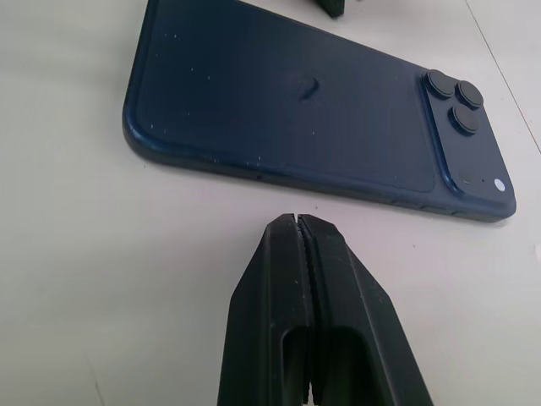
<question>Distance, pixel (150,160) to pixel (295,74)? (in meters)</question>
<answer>0.064 m</answer>
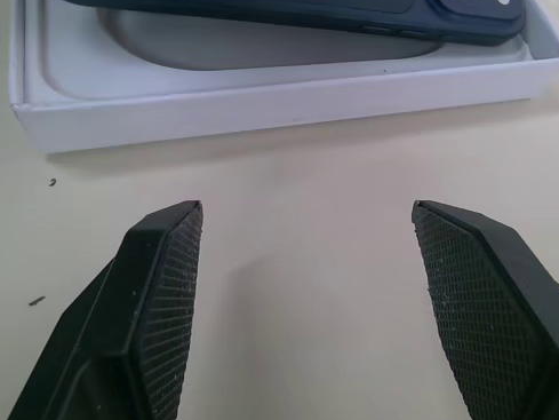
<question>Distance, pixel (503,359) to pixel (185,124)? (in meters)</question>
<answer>0.101 m</answer>
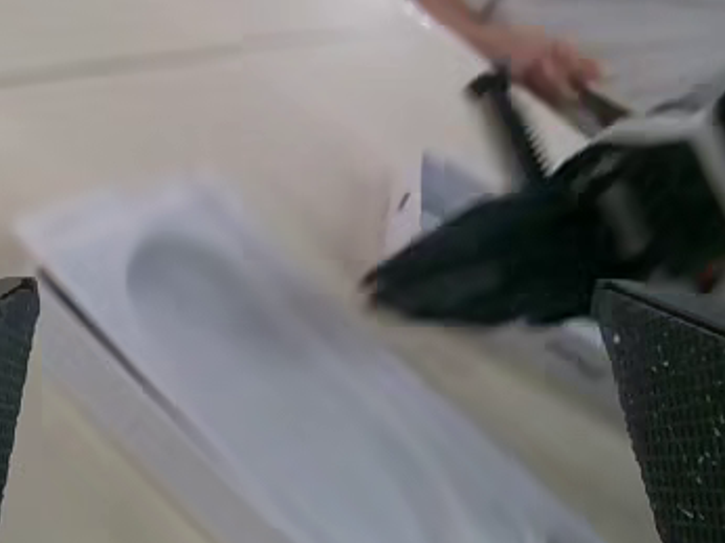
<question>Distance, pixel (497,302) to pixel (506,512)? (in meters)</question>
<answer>0.094 m</answer>
